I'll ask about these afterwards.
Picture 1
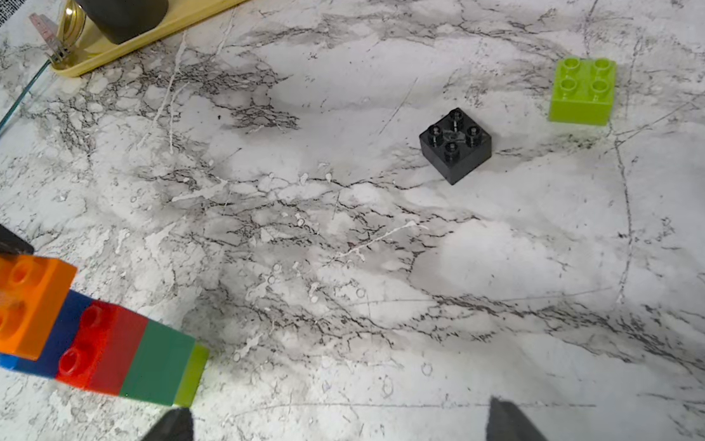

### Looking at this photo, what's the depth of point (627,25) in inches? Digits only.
11.4

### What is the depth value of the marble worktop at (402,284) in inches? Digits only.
9.9

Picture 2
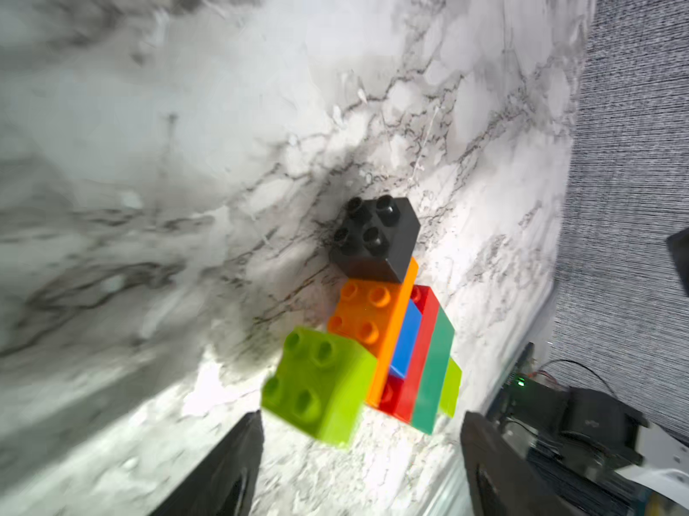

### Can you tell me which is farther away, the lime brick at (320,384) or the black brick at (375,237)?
black brick

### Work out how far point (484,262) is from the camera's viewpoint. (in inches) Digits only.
11.3

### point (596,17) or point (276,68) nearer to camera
point (276,68)

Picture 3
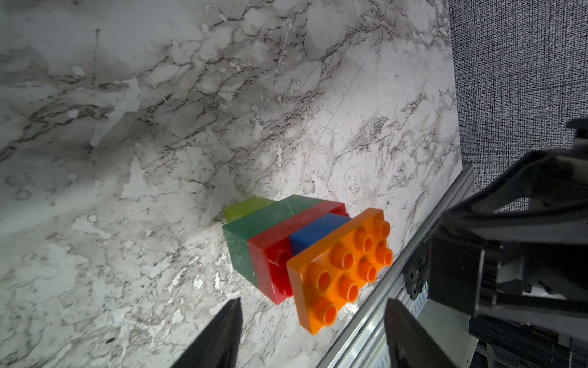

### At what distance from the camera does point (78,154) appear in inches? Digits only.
5.6

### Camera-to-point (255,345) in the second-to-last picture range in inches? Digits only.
4.7

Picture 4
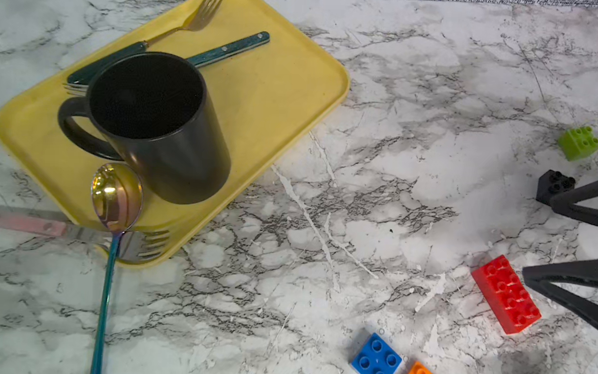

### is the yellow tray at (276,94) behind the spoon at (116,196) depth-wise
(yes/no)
Yes.

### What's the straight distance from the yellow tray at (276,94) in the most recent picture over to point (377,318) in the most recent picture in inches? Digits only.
9.8

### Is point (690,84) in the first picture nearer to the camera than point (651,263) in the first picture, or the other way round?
point (651,263) in the first picture

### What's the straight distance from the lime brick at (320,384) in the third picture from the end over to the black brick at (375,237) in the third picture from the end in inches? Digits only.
2.1

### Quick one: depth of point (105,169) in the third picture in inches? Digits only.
5.9

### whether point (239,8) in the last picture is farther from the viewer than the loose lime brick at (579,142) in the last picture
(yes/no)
Yes.

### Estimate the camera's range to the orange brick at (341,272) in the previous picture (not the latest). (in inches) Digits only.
4.3

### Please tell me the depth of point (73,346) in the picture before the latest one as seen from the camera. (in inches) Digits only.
5.9

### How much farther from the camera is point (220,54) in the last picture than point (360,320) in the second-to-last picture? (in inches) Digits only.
2.4

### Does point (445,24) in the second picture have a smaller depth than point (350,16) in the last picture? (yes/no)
Yes.

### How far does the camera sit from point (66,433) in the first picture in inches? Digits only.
10.5

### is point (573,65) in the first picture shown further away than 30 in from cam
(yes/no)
No.

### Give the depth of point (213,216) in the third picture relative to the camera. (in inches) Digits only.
7.6

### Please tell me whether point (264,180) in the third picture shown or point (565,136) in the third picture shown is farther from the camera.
point (565,136) in the third picture shown

